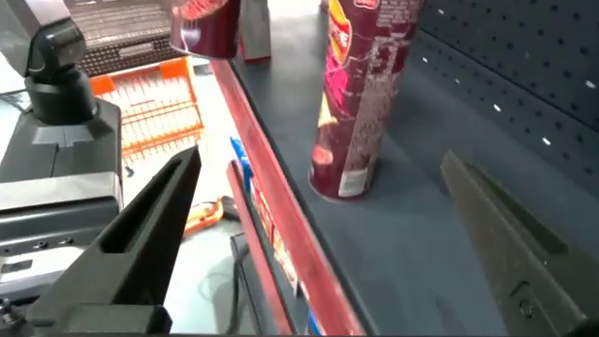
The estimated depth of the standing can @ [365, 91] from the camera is 24.6 centimeters.
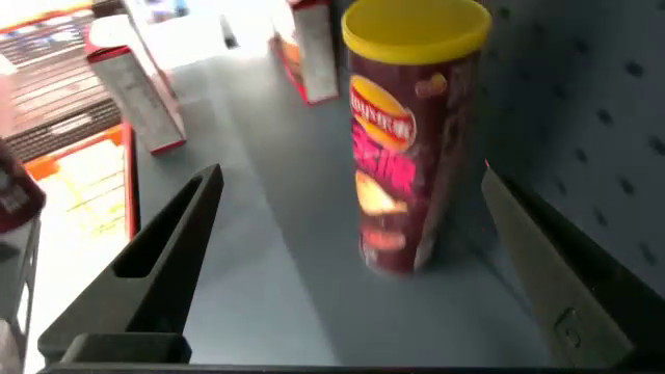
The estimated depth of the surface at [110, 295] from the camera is 7.1 centimeters.
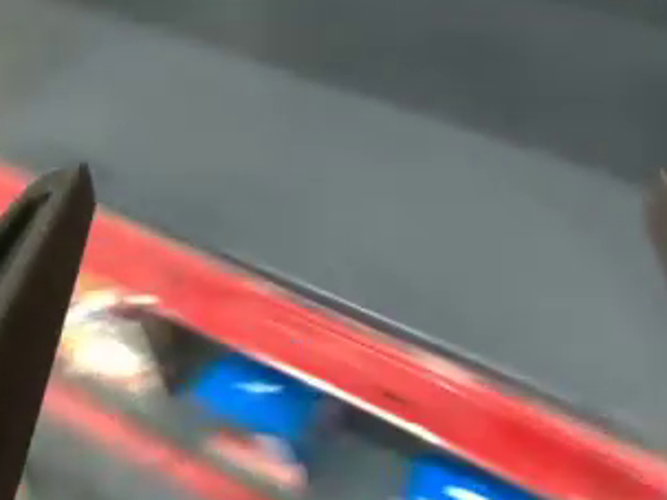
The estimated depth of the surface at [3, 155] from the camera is 41.2 centimeters.
